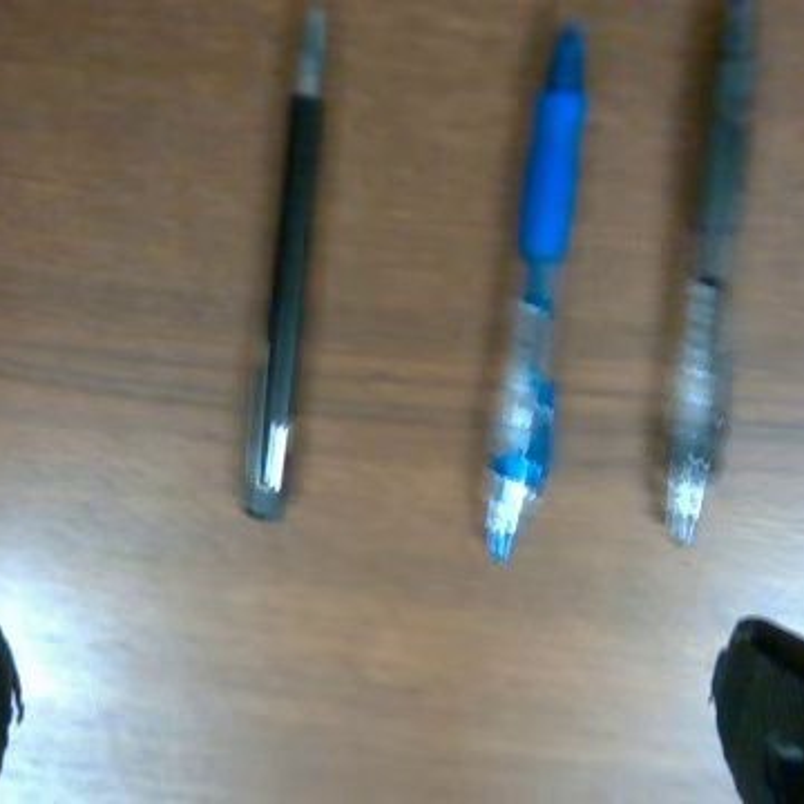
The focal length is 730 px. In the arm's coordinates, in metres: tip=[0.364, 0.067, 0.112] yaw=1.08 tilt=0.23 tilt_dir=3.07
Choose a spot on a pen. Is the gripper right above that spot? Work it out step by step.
Pen: pixel (521, 454)
Where the gripper would land: (415, 420)
Offset right in the image ≈ 0.030 m
Offset up in the image ≈ -0.008 m
Image right, in the arm's axes = (cos(yaw), sin(yaw)) = (cos(1.08), sin(1.08)) = (0.471, 0.882)
Image up, in the arm's axes = (-sin(yaw), cos(yaw)) = (-0.882, 0.471)
Move = offset right * image right + offset up * image up = 0.030 * (0.471, 0.882) + (-0.008) * (-0.882, 0.471) = (0.021, 0.023) m
Goal = tip + move = (0.364, 0.067) + (0.021, 0.023) = (0.385, 0.090) m
Distance to move = sqrt(0.021^2 + 0.023^2) = 0.031 m
Lined up (within 0.02 m)? 0.031 >= 0.02, so no
